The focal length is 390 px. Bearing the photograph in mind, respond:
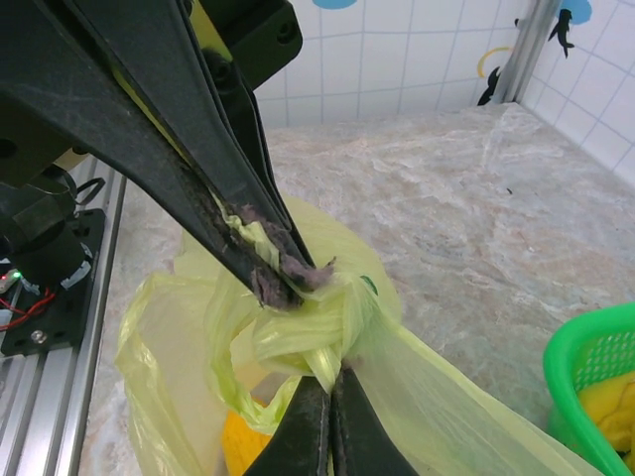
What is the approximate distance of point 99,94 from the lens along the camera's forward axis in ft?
0.227

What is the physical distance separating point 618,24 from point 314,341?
743mm

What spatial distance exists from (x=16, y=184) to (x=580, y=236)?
564mm

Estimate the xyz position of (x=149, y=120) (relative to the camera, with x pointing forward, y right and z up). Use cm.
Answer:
(7.3, -3.3, 2.3)

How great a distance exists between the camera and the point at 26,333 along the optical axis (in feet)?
1.220

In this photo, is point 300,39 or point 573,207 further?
point 573,207

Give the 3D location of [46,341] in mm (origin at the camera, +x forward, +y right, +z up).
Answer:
(368, -264, -99)

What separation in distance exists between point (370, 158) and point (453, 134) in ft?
0.551

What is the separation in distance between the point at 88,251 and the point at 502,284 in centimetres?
47.2

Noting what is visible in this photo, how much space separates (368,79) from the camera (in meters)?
0.707

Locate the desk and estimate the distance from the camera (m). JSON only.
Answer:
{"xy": [446, 198], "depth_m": 0.540}

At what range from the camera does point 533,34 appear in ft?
2.290

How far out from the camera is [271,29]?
0.121 metres

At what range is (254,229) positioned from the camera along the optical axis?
0.078 m

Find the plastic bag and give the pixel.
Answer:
(446,407)

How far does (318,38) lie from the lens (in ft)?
2.082

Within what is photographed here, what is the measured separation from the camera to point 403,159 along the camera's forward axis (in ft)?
1.990

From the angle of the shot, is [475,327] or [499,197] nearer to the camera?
[475,327]
